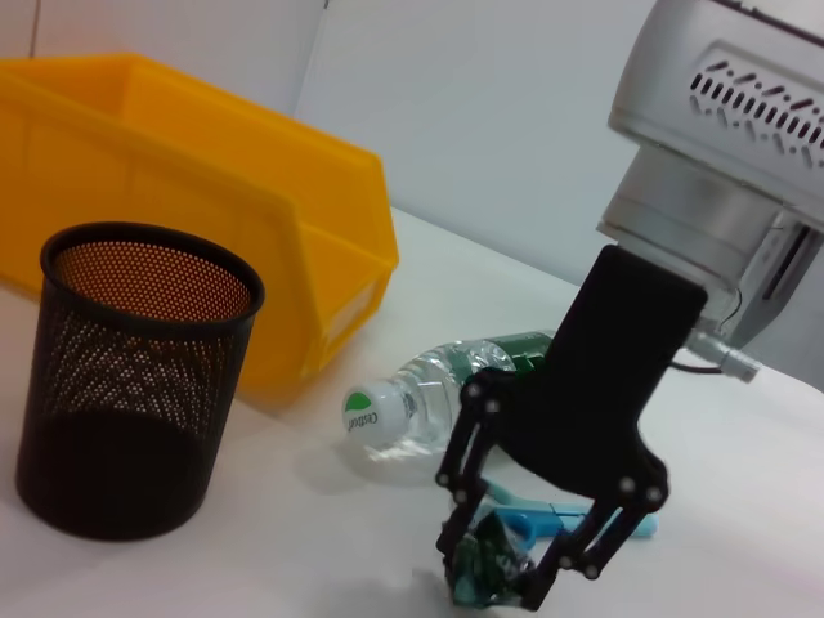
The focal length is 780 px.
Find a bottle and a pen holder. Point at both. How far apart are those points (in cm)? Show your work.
Bottle: at (438, 386), depth ≈ 41.4 cm
Pen holder: at (129, 386), depth ≈ 28.8 cm
Offset in the image plane ≈ 11.9 cm
Depth offset = 41.4 - 28.8 = 12.6 cm
Straight-line distance = √(offset in the image plane² + depth offset²) = √(11.9² + 12.6²) = 17.3 cm
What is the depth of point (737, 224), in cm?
25.6
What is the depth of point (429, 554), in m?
0.367
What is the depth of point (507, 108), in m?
0.767
